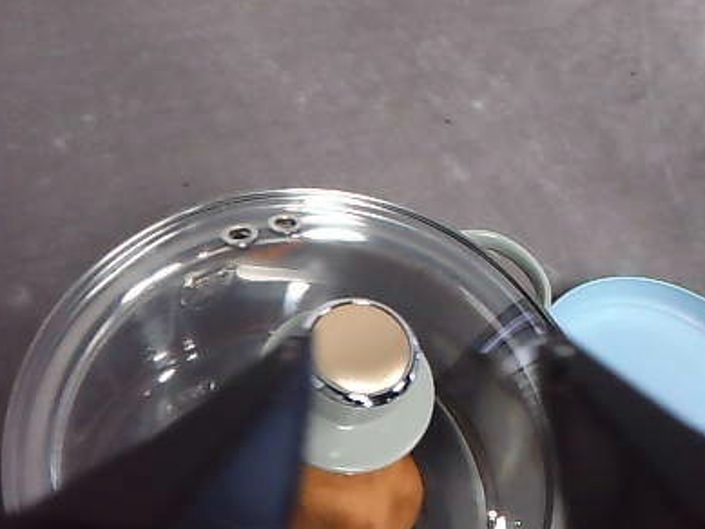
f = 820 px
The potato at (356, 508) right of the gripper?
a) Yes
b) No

b

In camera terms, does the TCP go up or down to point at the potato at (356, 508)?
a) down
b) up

a

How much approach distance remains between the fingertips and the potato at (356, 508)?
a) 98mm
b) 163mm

b

